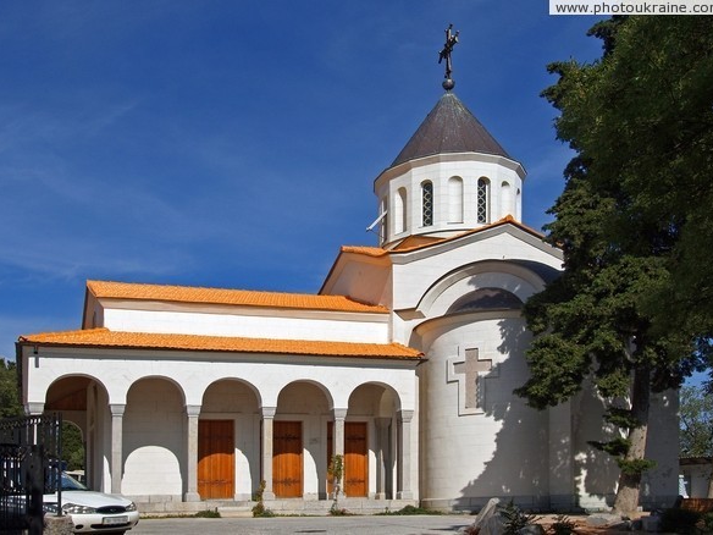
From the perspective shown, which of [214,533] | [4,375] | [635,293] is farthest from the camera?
[4,375]

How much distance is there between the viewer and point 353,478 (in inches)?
1156

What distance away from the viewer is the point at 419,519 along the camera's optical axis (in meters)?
23.4

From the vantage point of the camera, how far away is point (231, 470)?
28.2 m

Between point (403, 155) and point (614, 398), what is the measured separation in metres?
13.0

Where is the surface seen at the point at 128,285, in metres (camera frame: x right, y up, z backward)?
(-6.98, -0.54, -29.96)

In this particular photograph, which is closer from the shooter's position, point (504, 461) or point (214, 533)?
point (214, 533)

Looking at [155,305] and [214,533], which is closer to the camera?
[214,533]

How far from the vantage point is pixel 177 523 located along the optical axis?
21.9 metres

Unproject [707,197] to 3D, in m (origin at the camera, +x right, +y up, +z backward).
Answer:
(3.68, 0.74, -10.22)

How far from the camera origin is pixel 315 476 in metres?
29.0

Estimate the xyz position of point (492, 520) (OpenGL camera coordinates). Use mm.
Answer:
(2114, -3934, -15164)

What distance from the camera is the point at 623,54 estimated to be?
9.91 metres

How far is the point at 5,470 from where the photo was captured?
10874mm

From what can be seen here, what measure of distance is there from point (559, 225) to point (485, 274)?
265 inches

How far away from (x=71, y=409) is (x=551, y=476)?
610 inches

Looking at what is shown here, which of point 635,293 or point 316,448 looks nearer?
point 635,293

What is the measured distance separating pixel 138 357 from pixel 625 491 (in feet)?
42.1

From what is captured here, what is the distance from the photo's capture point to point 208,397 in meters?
28.3

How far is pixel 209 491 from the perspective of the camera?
91.0 ft

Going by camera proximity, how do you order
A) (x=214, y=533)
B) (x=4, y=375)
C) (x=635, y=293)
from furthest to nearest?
(x=4, y=375) → (x=635, y=293) → (x=214, y=533)

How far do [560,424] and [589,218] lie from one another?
265 inches

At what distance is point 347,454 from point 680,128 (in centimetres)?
2119
